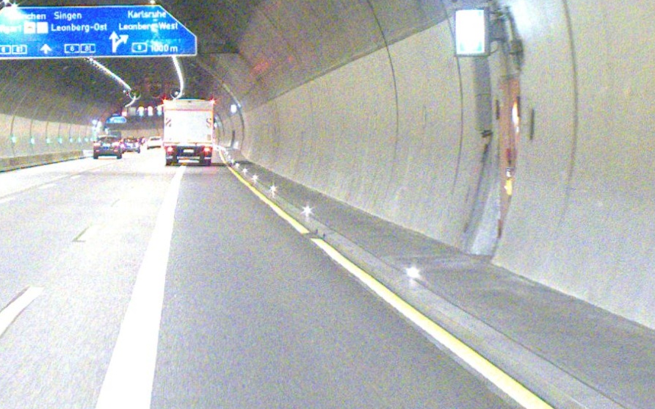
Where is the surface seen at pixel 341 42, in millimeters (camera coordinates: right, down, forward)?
(358, -3897, 61150)

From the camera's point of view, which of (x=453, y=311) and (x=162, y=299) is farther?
(x=162, y=299)

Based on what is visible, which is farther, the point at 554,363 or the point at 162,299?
the point at 162,299

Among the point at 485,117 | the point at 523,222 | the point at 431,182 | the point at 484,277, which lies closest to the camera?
the point at 484,277

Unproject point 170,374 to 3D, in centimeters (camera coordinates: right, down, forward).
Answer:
(-100, 108, 1612)

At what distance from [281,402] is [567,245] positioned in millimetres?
10276

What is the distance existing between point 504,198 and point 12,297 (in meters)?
8.76

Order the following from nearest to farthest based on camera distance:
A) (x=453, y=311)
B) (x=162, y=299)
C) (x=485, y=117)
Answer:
(x=453, y=311), (x=162, y=299), (x=485, y=117)

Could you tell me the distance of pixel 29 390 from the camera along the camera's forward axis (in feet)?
49.7

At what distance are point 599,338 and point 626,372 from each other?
2.46 metres

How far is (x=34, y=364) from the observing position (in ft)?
54.6

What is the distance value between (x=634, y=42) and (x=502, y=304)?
8.23ft

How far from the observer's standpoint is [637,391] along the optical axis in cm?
1458

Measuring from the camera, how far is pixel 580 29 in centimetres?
2464

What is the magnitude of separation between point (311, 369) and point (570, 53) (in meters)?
9.55

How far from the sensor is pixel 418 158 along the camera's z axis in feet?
143

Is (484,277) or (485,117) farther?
(485,117)

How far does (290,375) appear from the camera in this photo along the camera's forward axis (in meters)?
16.0

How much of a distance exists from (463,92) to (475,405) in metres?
22.1

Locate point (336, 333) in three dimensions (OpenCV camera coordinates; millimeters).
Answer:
(71, 1004, 19727)

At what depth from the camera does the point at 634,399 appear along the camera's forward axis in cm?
1417

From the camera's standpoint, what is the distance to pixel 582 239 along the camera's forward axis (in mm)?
23686

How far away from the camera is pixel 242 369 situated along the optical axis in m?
16.5
